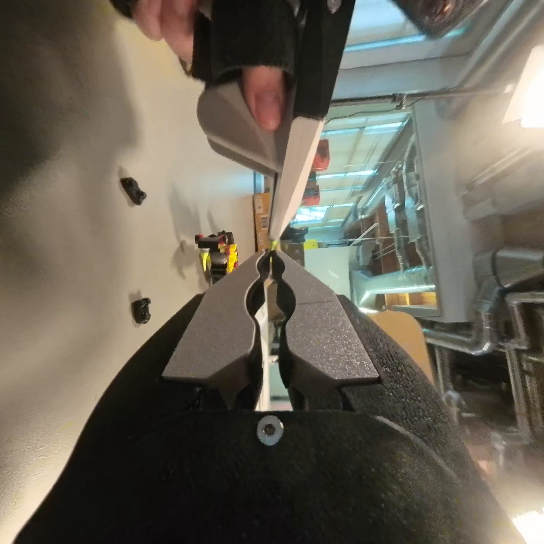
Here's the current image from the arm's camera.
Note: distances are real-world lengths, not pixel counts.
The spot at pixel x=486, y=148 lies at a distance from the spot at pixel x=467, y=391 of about 2.9 m.
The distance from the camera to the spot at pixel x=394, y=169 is 4.2 m.
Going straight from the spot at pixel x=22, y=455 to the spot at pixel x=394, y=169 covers 5.1 m.
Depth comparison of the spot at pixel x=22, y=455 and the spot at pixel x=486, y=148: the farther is the spot at pixel x=486, y=148.
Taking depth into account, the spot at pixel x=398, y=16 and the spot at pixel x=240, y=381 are 4.0 m apart.
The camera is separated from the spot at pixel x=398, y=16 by 2.5 m.
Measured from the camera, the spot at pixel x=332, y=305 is 0.1 m away.
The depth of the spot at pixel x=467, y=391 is 2.7 m.
